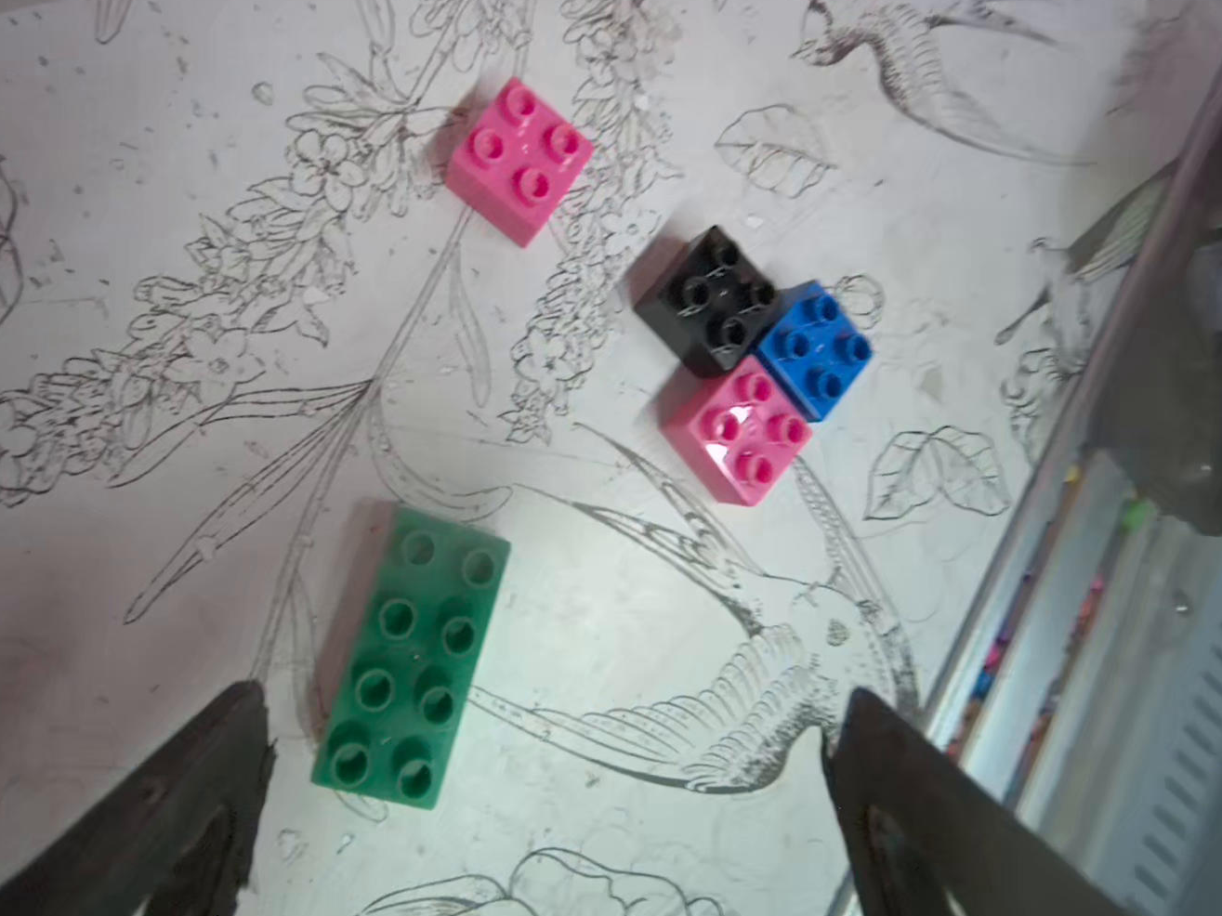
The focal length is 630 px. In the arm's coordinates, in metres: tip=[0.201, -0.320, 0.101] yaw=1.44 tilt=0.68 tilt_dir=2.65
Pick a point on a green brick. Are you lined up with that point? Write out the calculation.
Green brick: pixel (411, 657)
Spot straight below the gripper: (481, 620)
Offset right in the picture: about -0.018 m
Offset up in the picture: about -0.008 m
Picture right, in the arm's axes = (cos(yaw), sin(yaw)) = (cos(1.44), sin(1.44)) = (0.130, 0.991)
Picture up, in the arm's axes = (-sin(yaw), cos(yaw)) = (-0.991, 0.130)
Move = offset right * picture right + offset up * picture up = -0.018 * (0.130, 0.991) + (-0.008) * (-0.991, 0.130) = (0.006, -0.019) m
Target = tip + move = (0.201, -0.320) + (0.006, -0.019) = (0.207, -0.339) m
Distance to move = sqrt(0.006^2 + (-0.019)^2) = 0.01992 m
Lined up (within 0.02 m)? 0.01992 < 0.02, so yes
